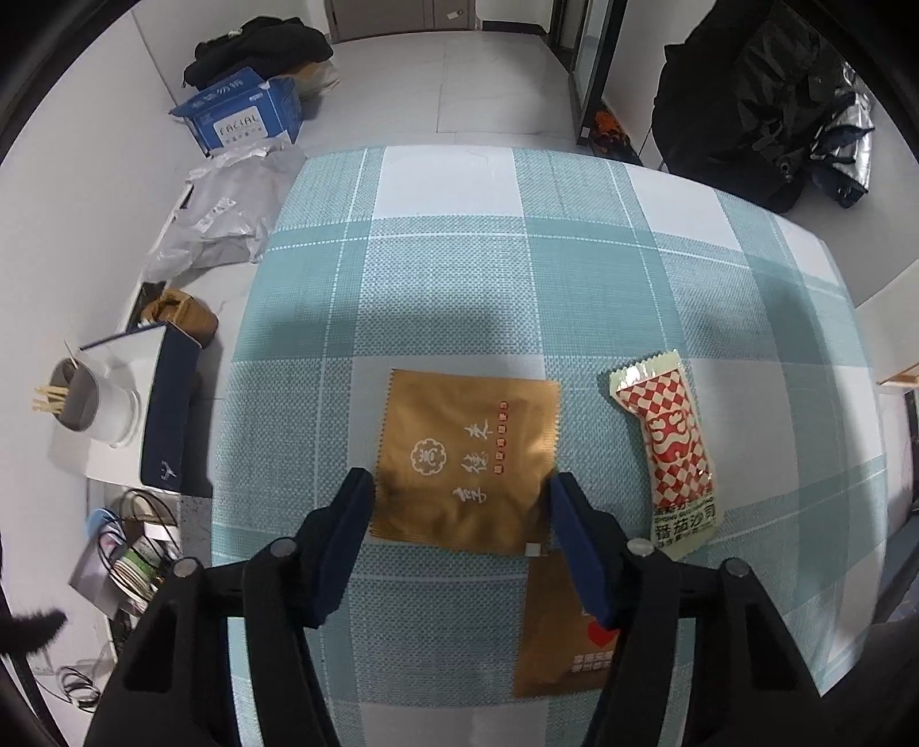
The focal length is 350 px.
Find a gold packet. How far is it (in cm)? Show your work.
Position in the image: (465, 453)
Opposite edges: (378, 457), (553, 469)
Apparent size = sqrt((553 - 378)^2 + (469 - 457)^2) = 175 px
Real size: about 6.2 cm
Depth = focal length * real size / apparent size = 350 * 6.2 / 175 = 12.4 cm
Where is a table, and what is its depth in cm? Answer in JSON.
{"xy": [574, 276], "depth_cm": 14.7}
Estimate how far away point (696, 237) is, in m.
0.16
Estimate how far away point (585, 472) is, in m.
0.12
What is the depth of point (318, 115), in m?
0.88
